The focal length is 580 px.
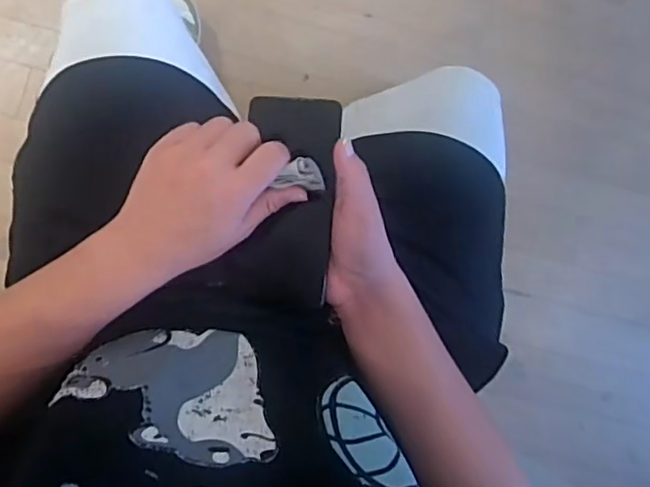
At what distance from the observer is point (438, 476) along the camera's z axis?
1.502 feet

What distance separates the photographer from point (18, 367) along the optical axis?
0.390 m

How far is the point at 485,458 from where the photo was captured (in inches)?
18.12

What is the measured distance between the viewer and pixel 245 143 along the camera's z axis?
1.333ft

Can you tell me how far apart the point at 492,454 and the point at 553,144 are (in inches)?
46.51

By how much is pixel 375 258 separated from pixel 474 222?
210mm

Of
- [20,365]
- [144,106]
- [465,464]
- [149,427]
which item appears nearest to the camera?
[149,427]

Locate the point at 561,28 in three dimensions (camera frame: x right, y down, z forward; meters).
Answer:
(0.558, -0.508, 1.366)

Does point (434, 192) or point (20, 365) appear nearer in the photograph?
point (20, 365)

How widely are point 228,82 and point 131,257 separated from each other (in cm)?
93.6

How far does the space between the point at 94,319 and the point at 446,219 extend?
0.352 metres

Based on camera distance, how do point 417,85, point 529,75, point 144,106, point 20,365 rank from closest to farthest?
point 20,365 < point 144,106 < point 417,85 < point 529,75

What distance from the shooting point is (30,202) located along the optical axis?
0.520 m

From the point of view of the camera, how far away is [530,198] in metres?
1.578

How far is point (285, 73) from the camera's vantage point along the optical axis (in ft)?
4.104

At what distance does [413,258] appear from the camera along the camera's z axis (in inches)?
23.01

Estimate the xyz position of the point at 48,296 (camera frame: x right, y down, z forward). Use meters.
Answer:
(-0.189, 0.036, 0.394)

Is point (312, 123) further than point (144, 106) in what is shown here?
No

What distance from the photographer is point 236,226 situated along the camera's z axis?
41.9cm

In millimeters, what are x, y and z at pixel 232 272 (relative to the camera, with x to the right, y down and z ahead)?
(-77, 23, 481)

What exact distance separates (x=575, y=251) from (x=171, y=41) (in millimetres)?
1254

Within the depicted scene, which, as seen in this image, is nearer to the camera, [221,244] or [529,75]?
[221,244]

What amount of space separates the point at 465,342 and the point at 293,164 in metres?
0.273
